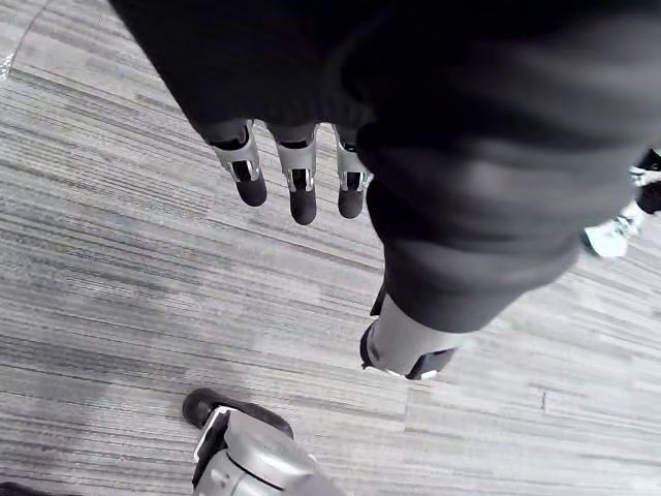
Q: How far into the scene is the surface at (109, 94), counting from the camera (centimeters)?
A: 50.9 centimeters
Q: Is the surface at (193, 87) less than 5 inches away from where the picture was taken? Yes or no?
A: Yes
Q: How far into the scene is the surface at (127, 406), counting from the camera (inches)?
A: 18.5 inches
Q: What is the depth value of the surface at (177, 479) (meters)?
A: 0.478 meters
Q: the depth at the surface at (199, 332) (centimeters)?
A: 51.3 centimeters
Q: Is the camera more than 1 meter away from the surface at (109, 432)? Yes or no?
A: No
